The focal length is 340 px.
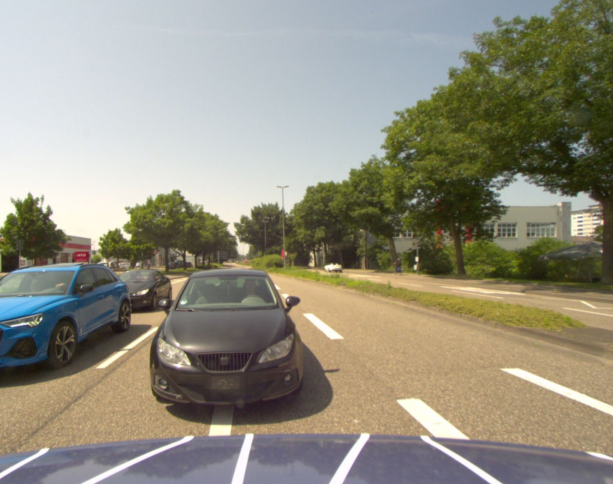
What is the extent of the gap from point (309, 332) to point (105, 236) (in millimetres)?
55866

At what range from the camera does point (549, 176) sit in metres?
20.8

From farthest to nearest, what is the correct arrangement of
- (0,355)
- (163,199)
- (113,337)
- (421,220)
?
1. (163,199)
2. (421,220)
3. (113,337)
4. (0,355)

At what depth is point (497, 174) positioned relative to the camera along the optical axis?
25.6 m

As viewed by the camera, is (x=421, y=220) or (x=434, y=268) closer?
(x=421, y=220)

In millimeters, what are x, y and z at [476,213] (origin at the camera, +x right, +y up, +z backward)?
(13499, 2202, -31188)

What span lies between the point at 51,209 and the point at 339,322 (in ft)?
117

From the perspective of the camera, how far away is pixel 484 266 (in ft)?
129

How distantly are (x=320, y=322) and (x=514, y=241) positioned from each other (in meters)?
80.6

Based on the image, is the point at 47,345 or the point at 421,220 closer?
the point at 47,345

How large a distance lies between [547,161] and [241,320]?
20.1 m

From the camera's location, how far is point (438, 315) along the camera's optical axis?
9642 mm

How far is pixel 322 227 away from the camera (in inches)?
2402

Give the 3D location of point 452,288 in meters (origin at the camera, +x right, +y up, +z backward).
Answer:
(8.22, -2.79, -21.61)

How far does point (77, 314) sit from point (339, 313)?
7162mm

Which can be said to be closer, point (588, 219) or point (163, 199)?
point (588, 219)

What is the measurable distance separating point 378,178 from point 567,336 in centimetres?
3516

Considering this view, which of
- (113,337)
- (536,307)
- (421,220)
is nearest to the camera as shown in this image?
(113,337)

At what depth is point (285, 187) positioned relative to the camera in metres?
41.2

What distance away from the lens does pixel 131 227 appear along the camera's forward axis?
37.6 metres

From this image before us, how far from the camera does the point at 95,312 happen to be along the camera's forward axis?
18.8ft

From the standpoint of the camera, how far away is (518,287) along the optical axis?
21643mm

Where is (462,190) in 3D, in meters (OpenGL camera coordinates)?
(11.39, 3.78, -28.74)
